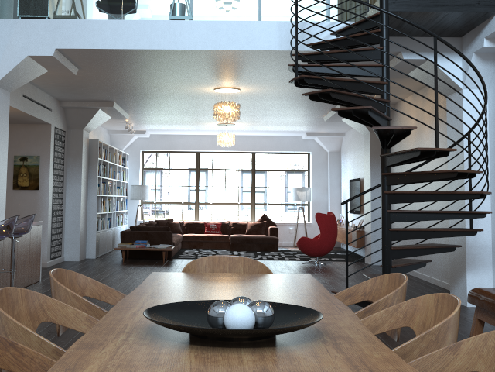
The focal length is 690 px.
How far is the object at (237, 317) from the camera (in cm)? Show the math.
Endpoints: (224, 317), (255, 317)
Real span ≈ 9.8 cm
Apparent span = 255 - 224 = 31 px
Distance from the camera = focal length × real span / apparent span = 690 × 9.8 / 31 = 218.1 cm
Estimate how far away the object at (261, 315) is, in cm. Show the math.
Endpoints: (261, 300), (261, 328)
Real span ≈ 9.2 cm
Apparent span = 328 - 300 = 28 px
Distance from the camera = focal length × real span / apparent span = 690 × 9.2 / 28 = 226.7 cm
